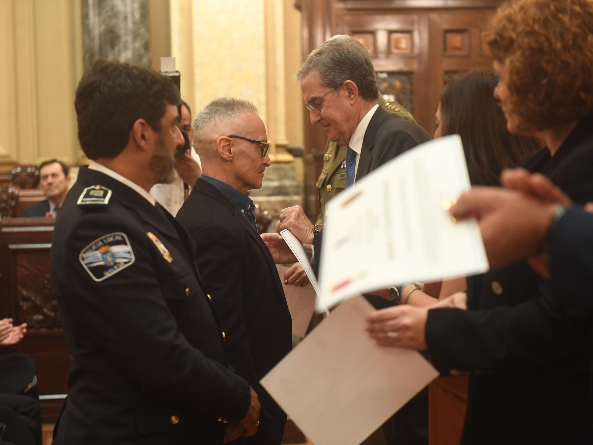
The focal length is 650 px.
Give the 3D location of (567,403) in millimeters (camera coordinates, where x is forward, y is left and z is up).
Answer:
(1156, -479, -320)

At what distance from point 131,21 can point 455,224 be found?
6.78 meters

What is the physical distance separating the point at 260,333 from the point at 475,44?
20.2 ft

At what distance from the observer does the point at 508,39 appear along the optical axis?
1.18m

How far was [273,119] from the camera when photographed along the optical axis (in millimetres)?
7137

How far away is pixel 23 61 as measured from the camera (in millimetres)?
7758

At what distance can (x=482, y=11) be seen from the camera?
7.29m

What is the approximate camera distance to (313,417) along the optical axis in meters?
1.32

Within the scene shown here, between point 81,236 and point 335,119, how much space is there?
4.14 ft

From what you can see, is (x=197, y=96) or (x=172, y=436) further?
(x=197, y=96)

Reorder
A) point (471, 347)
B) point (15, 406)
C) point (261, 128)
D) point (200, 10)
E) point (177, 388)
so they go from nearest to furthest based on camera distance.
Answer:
point (471, 347) < point (177, 388) < point (261, 128) < point (15, 406) < point (200, 10)

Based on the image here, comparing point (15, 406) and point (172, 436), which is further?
point (15, 406)

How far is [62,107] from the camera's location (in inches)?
309

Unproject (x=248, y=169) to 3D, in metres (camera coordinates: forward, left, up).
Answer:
(2.19, 0.16, 0.18)

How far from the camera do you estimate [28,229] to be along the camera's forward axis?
4010 millimetres

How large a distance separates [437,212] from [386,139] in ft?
4.49

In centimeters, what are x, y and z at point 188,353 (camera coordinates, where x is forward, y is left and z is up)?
(149, 25, -30)

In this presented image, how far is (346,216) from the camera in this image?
39.1 inches

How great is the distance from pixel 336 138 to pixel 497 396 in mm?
1484

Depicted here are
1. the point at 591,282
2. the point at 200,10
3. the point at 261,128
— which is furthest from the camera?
the point at 200,10

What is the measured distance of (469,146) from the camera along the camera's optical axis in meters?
1.66

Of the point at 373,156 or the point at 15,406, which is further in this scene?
the point at 15,406

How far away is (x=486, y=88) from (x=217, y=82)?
17.2 feet
